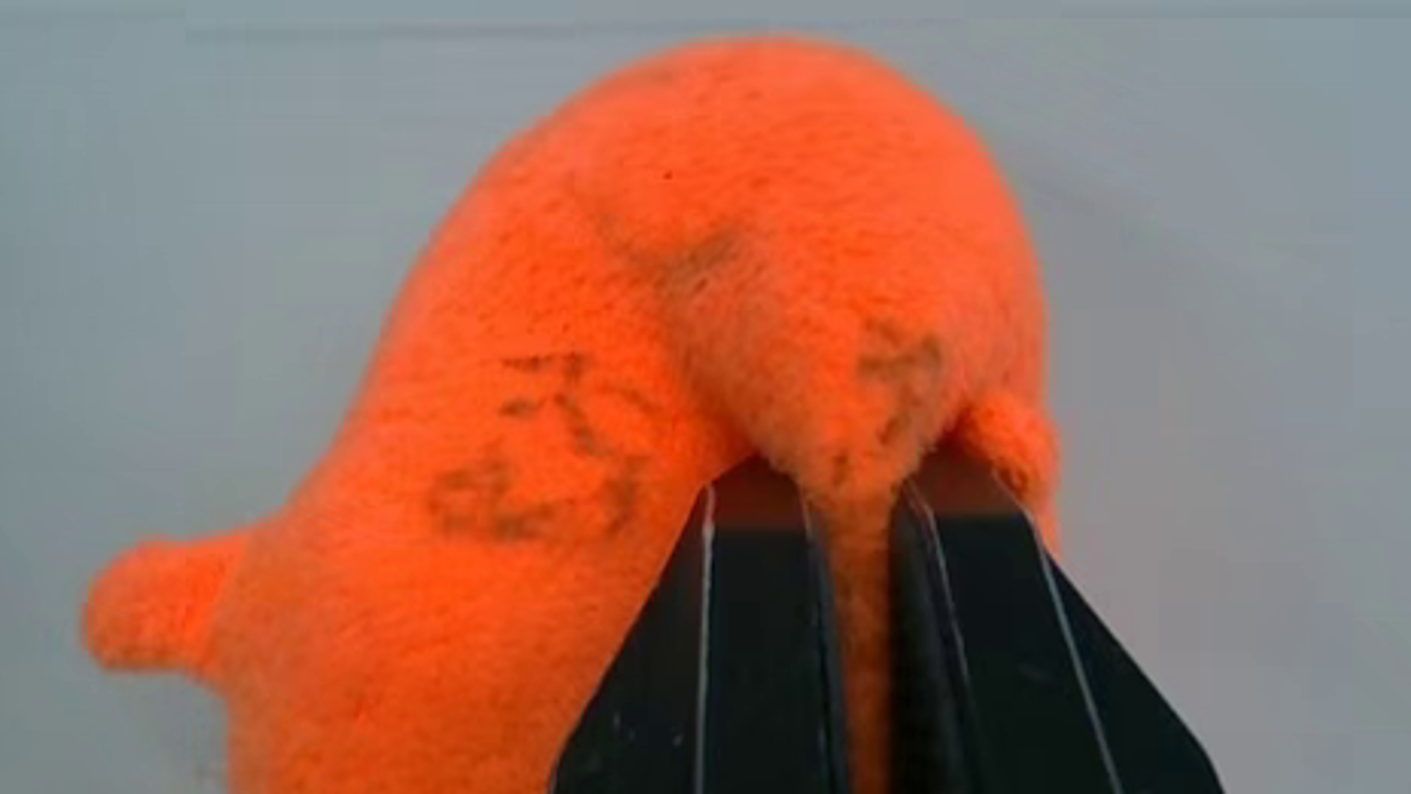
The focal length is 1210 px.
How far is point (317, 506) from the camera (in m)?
0.108
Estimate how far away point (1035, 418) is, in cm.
9.9
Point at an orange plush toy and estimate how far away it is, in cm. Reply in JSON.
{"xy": [752, 250], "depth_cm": 10.0}
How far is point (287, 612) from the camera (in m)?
0.104
